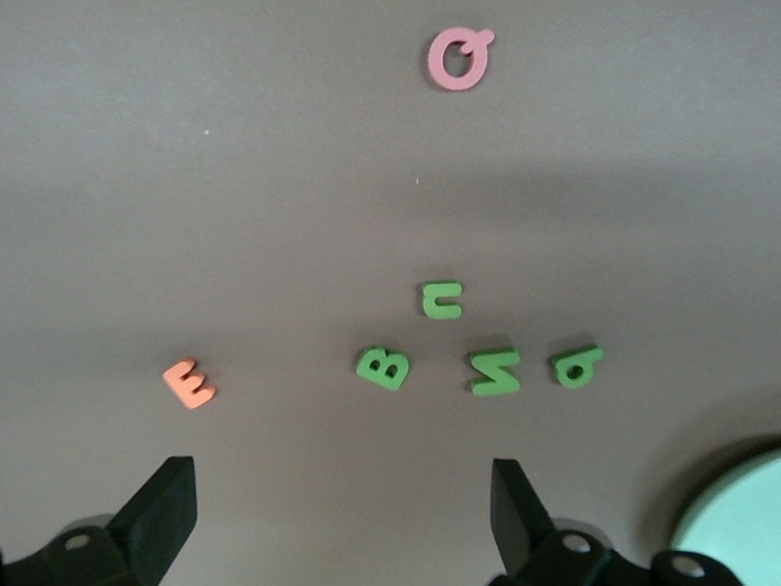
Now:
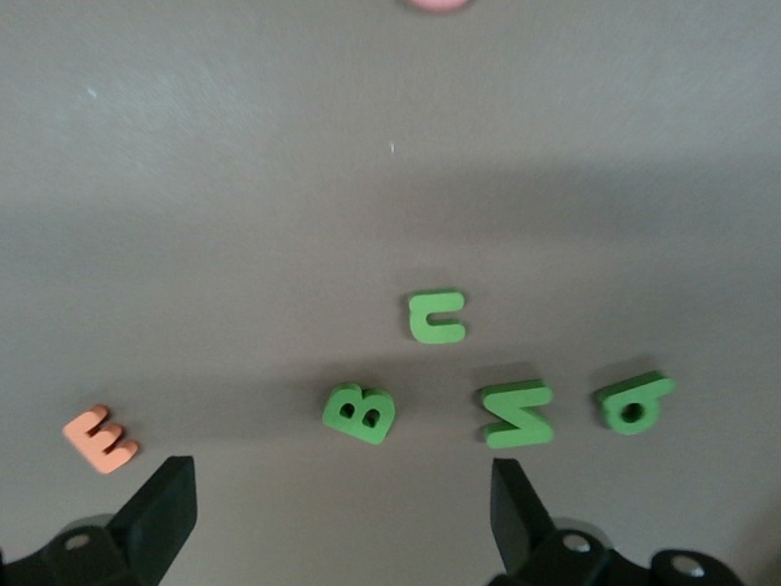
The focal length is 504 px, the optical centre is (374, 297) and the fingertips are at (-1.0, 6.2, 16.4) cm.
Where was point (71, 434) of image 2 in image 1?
[169, 378]
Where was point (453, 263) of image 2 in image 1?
[455, 262]
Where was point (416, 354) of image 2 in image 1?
[426, 325]
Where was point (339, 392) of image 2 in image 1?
[370, 351]
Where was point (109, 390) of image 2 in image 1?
[197, 346]
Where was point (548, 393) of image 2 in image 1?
[517, 357]
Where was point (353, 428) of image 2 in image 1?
[378, 378]
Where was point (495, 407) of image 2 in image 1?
[479, 366]
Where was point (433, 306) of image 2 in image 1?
[440, 292]
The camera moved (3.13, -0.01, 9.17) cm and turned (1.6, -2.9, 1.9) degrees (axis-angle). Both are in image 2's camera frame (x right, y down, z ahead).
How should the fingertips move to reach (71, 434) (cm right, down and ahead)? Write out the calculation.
Same point in image 1: (169, 378)
Lens distortion: small
Without the rotation = (169, 378) rotated by (-1.6, 2.9, -1.9) degrees = (200, 397)
Disparity in x = 200 − 71 = 129 px
Pixels from centre = 200 − 374 = -174 px
Depth = (focal length × move right − pixels from centre × move ahead) / disparity = (504 × 3.13 − (-174) × 9.17) / 129 = (1577.52 − (-1595.58)) / 129 = 3173.1 / 129 = 24.6 cm
Right of the camera ≈ -14.9 cm
Down from the camera ≈ 6.8 cm
From the fingertips = (right, down, depth) − fingertips = (-14.9, 6.8, 24.6) − (-1.0, 6.2, 16.4) = (-13.9, 0.6, 8.2) cm
Between the fingers? no
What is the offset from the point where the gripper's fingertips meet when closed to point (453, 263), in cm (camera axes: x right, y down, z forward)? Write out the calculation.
Same point in image 1: (455, 262)
Lens distortion: small
Without the rotation = (455, 262) rotated by (-1.6, 2.9, -1.9) degrees = (480, 273)
Disparity in x = 480 − 453 = 27 px
Pixels from centre = 480 − 374 = 106 px
Depth = (focal length × move right − pixels from centre × move ahead) / disparity = (504 × 3.13 − 106 × 9.17) / 27 = (1577.52 − 972.02) / 27 = 605.5 / 27 = 22.4 cm
Right of the camera = (x − centre x) × depth / focal length = (453 − 374) × 22.4 / 504 = 3.5 cm
Down from the camera = (y − centre y) × depth / focal length = (263 − 297) × 22.4 / 504 = -1.5 cm
From the fingertips = (right, down, depth) − fingertips = (3.5, -1.5, 22.4) − (-1.0, 6.2, 16.4) = (4.5, -7.7, 6.0) cm
Between the fingers? no
